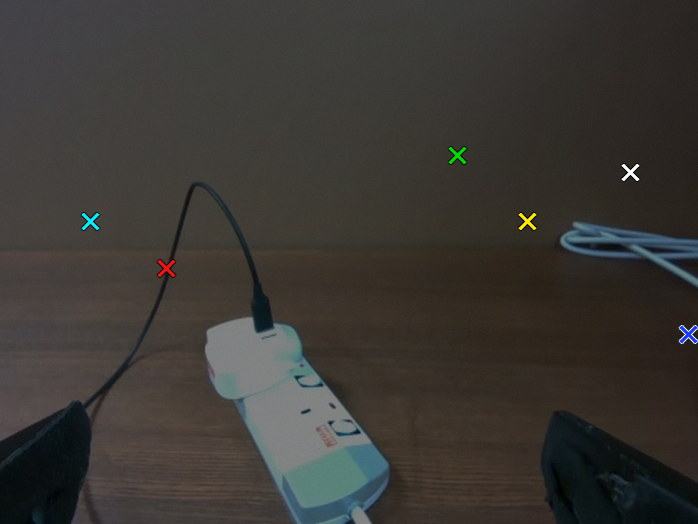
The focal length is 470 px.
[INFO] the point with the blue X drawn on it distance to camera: 47.1 cm
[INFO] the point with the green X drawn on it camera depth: 59.7 cm
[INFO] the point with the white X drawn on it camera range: 61.3 cm
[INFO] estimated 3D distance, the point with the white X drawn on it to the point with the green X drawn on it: 22.0 cm
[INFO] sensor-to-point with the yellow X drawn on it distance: 63.9 cm
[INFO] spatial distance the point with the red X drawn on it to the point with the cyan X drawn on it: 14.1 cm
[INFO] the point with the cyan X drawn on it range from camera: 62.0 cm
